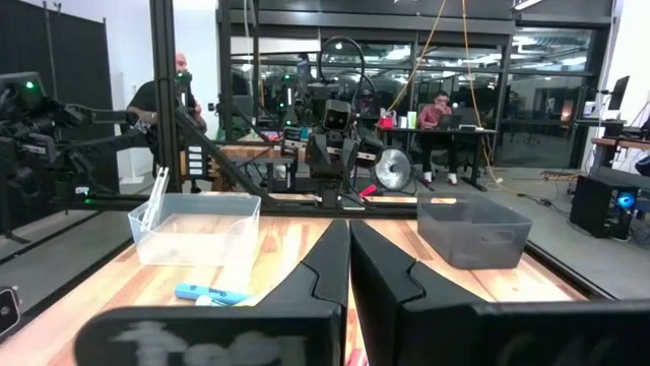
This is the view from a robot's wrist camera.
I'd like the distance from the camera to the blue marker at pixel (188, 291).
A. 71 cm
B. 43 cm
B

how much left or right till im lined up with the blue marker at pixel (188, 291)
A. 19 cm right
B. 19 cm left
B

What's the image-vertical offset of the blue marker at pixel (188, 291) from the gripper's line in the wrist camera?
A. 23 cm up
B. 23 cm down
B

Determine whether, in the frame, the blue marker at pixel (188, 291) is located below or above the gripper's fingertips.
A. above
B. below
B

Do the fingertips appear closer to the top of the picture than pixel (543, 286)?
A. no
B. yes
B

